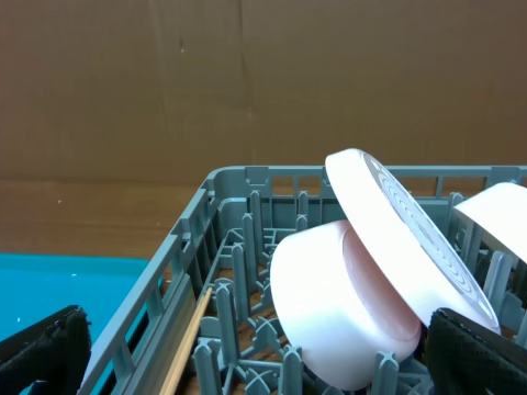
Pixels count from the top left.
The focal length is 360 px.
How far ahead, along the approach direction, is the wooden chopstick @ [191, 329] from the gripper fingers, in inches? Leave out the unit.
6.2
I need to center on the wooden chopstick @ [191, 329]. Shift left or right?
left
